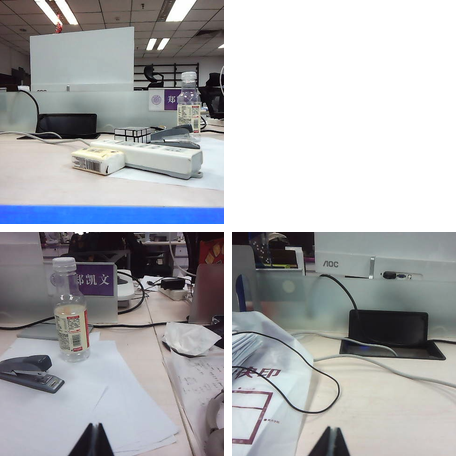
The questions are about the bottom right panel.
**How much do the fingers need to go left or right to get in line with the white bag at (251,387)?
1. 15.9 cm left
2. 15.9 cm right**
1. 15.9 cm left

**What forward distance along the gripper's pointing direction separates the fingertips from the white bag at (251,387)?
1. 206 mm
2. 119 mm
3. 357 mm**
1. 206 mm

